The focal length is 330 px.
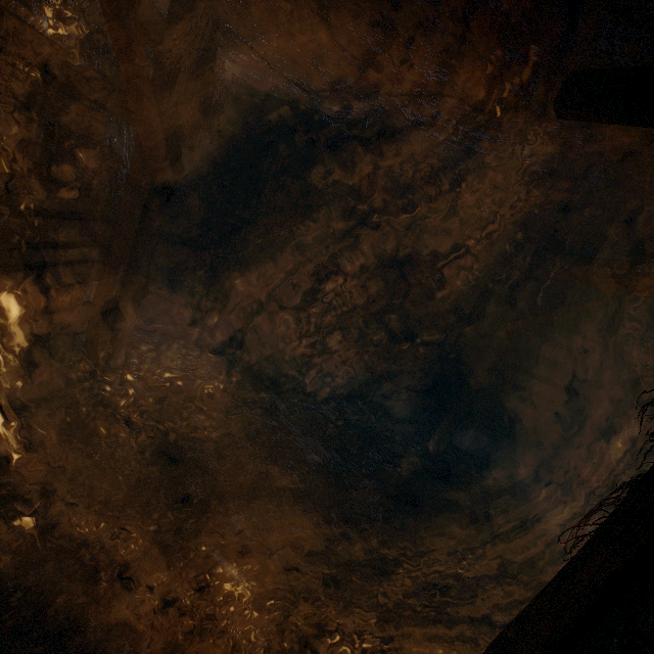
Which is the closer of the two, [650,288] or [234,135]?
[650,288]

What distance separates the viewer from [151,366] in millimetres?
5219

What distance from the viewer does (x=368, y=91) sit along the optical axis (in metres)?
3.80

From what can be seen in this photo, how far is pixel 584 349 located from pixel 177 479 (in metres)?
6.80

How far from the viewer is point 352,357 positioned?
255 inches

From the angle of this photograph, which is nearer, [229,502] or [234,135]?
[229,502]

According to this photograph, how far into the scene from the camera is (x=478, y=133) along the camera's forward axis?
11.1ft

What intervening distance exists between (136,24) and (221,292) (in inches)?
161

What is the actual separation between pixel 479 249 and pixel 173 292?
548cm

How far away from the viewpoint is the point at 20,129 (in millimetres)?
2746

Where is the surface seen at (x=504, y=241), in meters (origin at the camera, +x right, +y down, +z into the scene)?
(2.84, -1.37, 5.23)

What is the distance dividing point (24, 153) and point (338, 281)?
13.8 ft

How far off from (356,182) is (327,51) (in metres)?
2.08

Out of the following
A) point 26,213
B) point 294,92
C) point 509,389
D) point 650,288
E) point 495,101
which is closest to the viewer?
point 495,101

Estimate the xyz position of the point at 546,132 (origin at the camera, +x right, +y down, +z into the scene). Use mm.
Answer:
(1983, -1762, 2959)

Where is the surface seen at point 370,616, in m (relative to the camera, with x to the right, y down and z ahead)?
(0.40, 2.66, 3.00)

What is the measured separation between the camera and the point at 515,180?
4.16m

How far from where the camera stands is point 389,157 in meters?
4.80

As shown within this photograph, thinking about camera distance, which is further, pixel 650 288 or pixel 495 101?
pixel 650 288

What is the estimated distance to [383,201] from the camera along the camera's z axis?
5266mm

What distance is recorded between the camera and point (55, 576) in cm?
236

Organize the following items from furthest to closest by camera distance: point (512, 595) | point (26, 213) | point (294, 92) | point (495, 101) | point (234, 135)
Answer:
point (234, 135) → point (294, 92) → point (512, 595) → point (26, 213) → point (495, 101)

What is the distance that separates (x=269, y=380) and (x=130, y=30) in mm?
4734
